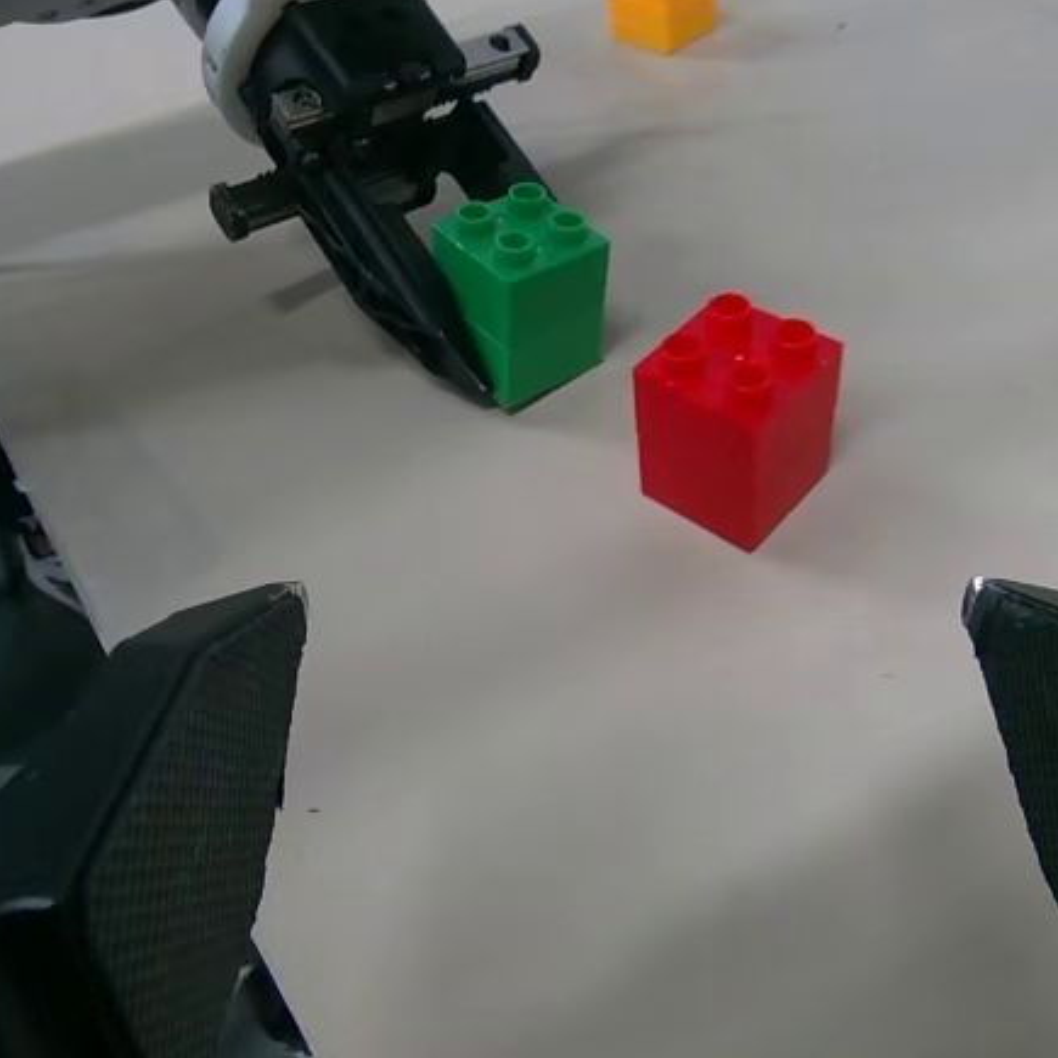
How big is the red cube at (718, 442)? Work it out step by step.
True size: about 4.5 cm
Edge pixels: (678, 513), (787, 320)
Size in the image = sqrt((787 - 678)^2 + (513 - 320)^2) = 222 px
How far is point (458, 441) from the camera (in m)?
0.231
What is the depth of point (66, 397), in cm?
26.0
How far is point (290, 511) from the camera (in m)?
0.222
